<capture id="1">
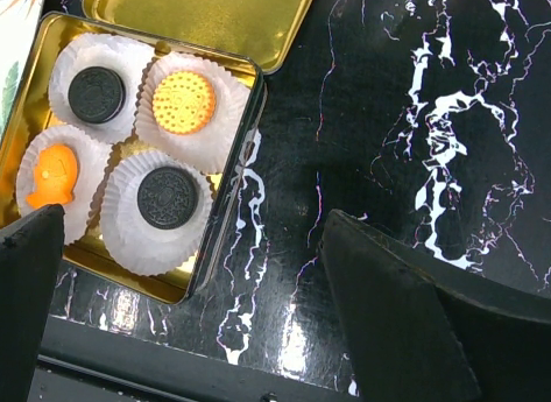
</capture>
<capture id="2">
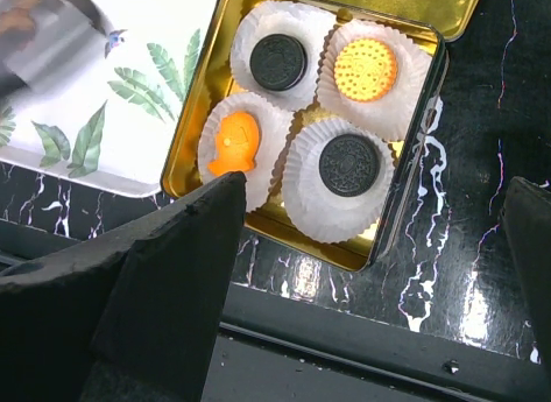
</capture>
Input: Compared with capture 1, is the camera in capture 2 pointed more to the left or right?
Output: left
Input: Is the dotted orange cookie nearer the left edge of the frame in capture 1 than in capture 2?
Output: yes
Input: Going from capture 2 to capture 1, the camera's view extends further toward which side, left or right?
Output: right
